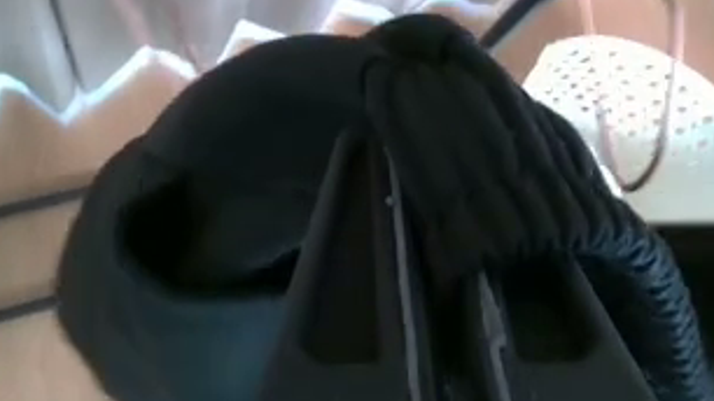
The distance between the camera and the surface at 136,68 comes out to 1.39 metres.
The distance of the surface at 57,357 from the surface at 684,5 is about 1.51 metres.
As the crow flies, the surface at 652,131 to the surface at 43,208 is 1.11 metres.
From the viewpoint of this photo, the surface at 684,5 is 1.73 metres away.
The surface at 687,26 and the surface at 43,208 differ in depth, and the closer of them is the surface at 43,208.
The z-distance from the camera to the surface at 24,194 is 1.30 metres.
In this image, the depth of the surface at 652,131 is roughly 1.43 metres.
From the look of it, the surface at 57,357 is 1.25 metres from the camera.
